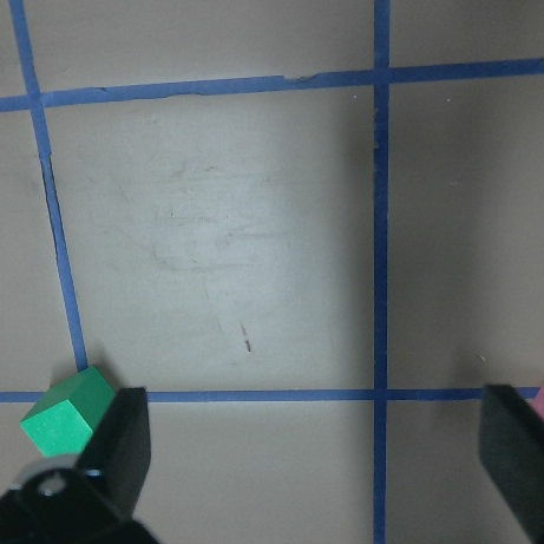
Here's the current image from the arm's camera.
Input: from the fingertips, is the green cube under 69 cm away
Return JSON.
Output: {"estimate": true}
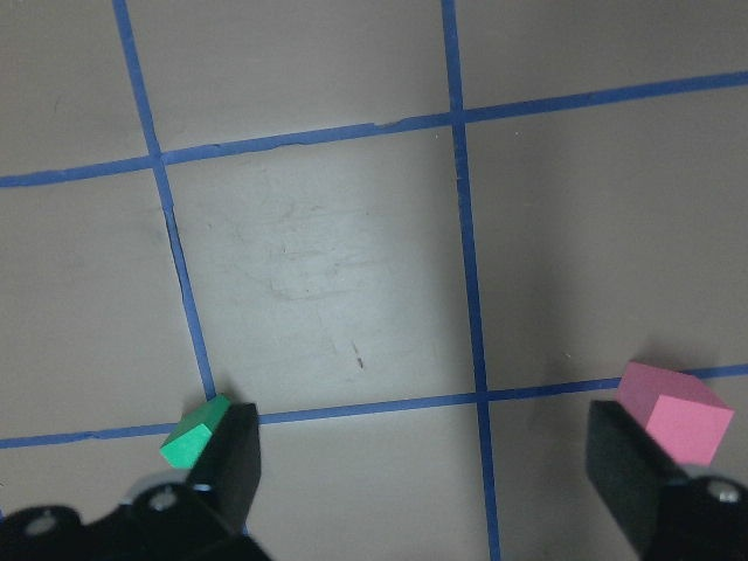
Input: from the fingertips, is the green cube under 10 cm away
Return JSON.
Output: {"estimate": false}
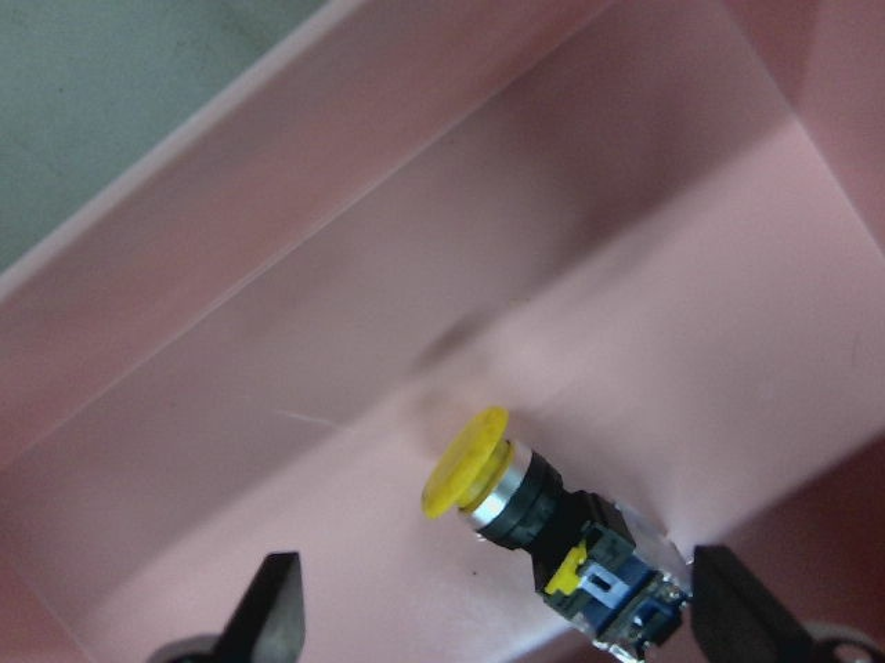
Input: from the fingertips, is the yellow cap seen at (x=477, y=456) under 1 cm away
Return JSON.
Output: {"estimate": false}
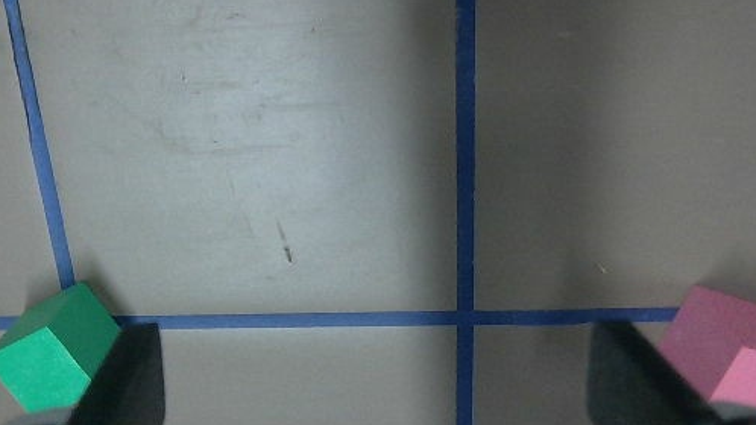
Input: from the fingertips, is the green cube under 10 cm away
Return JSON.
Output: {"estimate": false}
